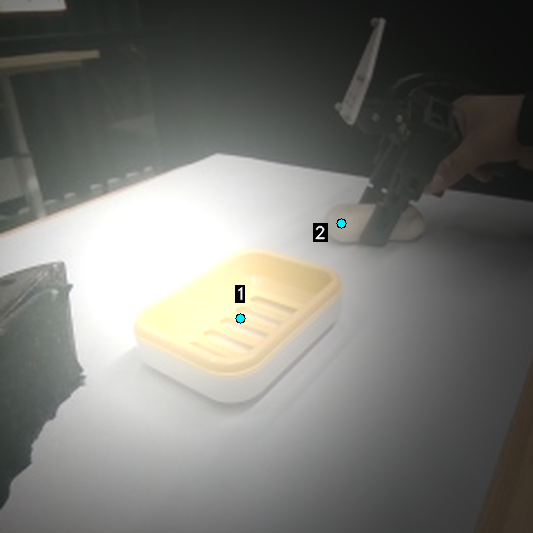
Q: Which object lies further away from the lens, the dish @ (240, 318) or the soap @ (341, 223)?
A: The soap.
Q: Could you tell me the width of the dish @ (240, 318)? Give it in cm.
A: Around 13.6 cm.
